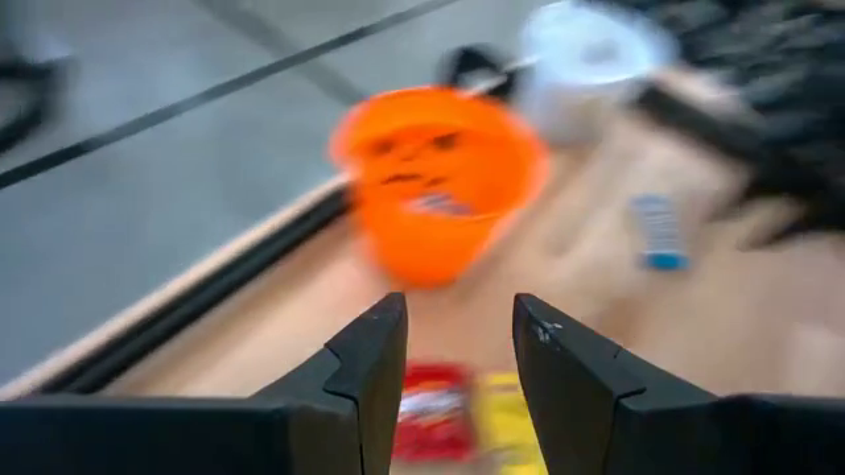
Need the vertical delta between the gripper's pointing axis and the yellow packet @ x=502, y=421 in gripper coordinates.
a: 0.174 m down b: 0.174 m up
a
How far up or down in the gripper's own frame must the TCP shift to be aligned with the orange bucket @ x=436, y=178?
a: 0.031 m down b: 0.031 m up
a
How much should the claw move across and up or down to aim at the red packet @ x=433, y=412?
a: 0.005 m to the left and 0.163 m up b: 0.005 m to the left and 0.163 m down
b
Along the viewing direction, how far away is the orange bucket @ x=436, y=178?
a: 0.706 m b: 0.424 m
b
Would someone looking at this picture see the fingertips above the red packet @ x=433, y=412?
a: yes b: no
a
